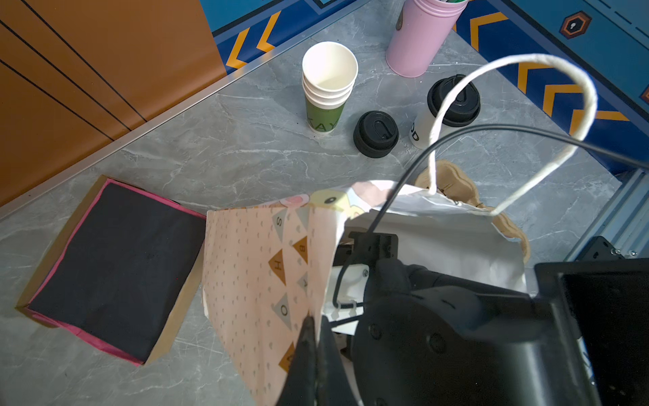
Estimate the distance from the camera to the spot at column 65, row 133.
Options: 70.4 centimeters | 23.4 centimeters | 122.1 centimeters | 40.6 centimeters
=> 40.6 centimeters
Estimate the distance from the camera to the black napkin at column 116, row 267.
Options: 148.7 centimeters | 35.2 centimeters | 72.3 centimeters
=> 35.2 centimeters
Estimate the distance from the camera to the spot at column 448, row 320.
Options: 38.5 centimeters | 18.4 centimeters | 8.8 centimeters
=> 8.8 centimeters
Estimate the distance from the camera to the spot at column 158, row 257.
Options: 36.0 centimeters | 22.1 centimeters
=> 36.0 centimeters
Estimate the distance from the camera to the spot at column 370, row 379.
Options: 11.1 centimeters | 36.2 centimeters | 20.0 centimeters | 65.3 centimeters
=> 11.1 centimeters
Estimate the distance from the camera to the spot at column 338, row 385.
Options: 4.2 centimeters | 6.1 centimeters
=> 6.1 centimeters
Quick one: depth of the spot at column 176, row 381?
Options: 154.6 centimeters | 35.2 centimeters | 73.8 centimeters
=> 35.2 centimeters
